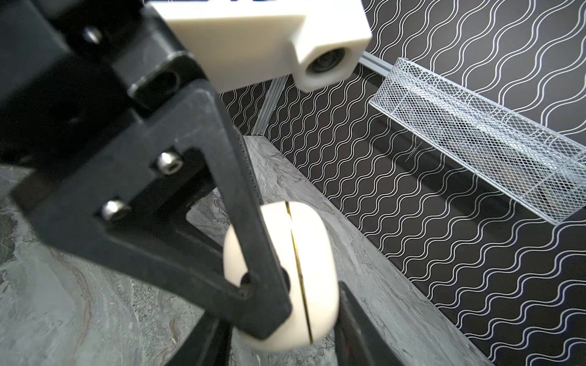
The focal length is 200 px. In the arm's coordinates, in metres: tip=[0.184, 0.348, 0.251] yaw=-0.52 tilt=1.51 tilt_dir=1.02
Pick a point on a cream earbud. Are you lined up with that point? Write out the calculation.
Cream earbud: at (291, 214)
Going straight down, the gripper lands at: (285, 295)
Error right in the picture ≈ -0.015 m, ignoring height (the point only appears right of the landing spot because of the viewpoint)
Error up in the picture ≈ 0.008 m
Picture right, in the arm's axes = (cos(yaw), sin(yaw)) = (cos(-0.52), sin(-0.52)) = (0.868, -0.497)
Picture up, in the arm's axes = (-sin(yaw), cos(yaw)) = (0.497, 0.868)
Move = error right × picture right + error up × picture up = -0.015 × (0.868, -0.497) + 0.008 × (0.497, 0.868) = (-0.009, 0.014) m
Goal = tip + move = (0.184, 0.348) + (-0.009, 0.014) = (0.175, 0.362) m
Distance to move = √((-0.009)² + 0.014²) = 0.017 m
Lined up (within 0.02 m)? 0.017 < 0.02, so yes
